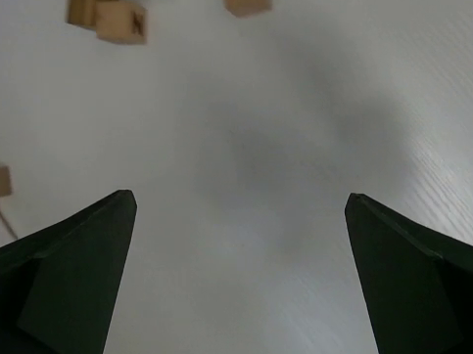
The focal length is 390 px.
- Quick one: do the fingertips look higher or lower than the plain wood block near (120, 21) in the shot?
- Lower.
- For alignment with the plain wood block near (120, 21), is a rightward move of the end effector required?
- no
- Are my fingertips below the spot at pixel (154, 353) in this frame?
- No.
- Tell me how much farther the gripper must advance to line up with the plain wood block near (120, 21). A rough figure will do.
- 8 in forward.
